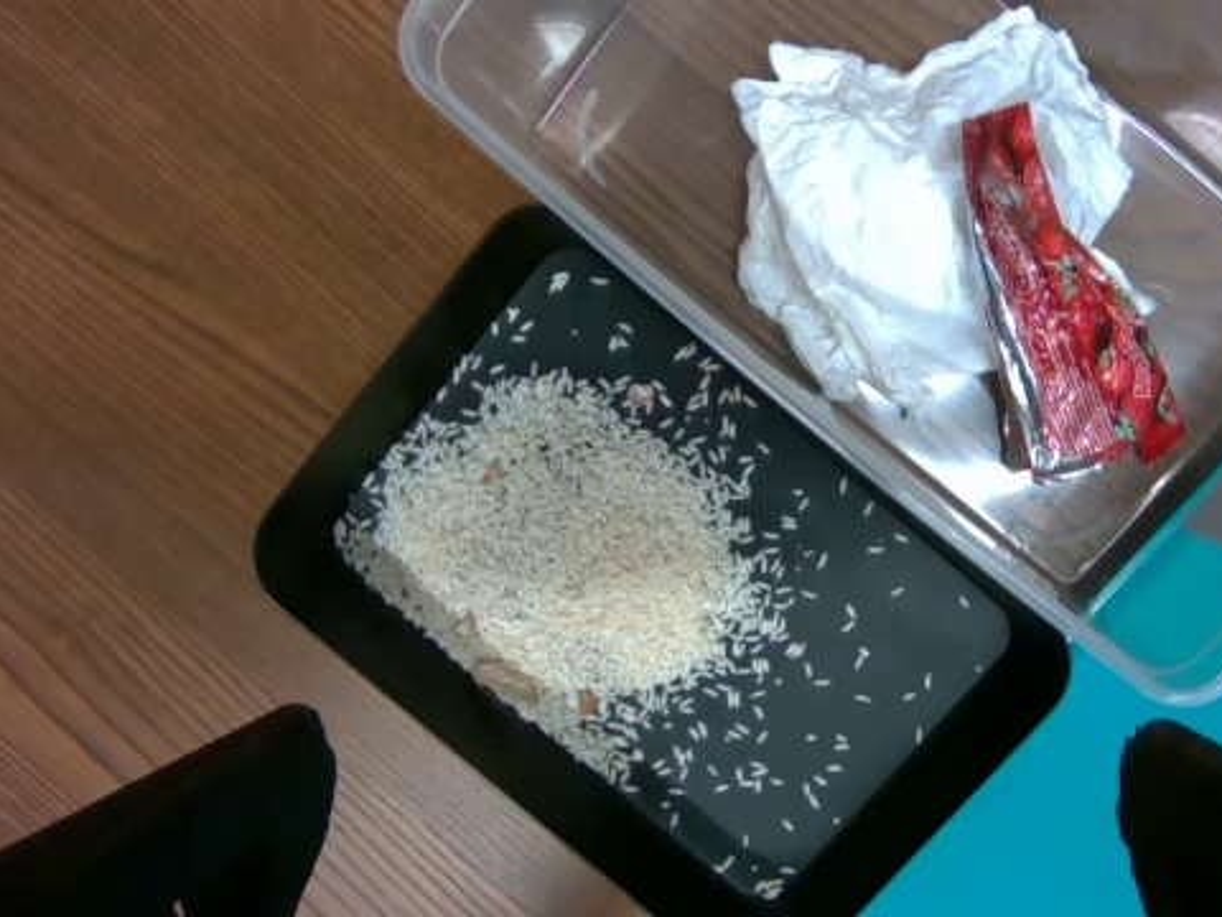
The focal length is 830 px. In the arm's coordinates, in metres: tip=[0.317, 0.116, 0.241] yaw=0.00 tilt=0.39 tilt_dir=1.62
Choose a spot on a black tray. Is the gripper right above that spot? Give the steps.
Black tray: at (933, 668)
Where the gripper would land: (742, 504)
Offset right in the picture ≈ 0.080 m
Offset up in the picture ≈ -0.067 m
Picture right, in the arm's axes = (cos(yaw), sin(yaw)) = (cos(0.00), sin(0.00)) = (1.000, 0.000)
Picture up, in the arm's axes = (-sin(yaw), cos(yaw)) = (0.000, 1.000)
Move = offset right · picture right + offset up · picture up = 0.080 · (1.000, 0.000) + (-0.067) · (0.000, 1.000) = (0.080, -0.067) m
New position = tip + move = (0.317, 0.116) + (0.080, -0.067) = (0.397, 0.049) m
Length of the move = √(0.080² + (-0.067)²) = 0.104 m
Lined up (within 0.02 m)? 0.104 ≥ 0.02, so no
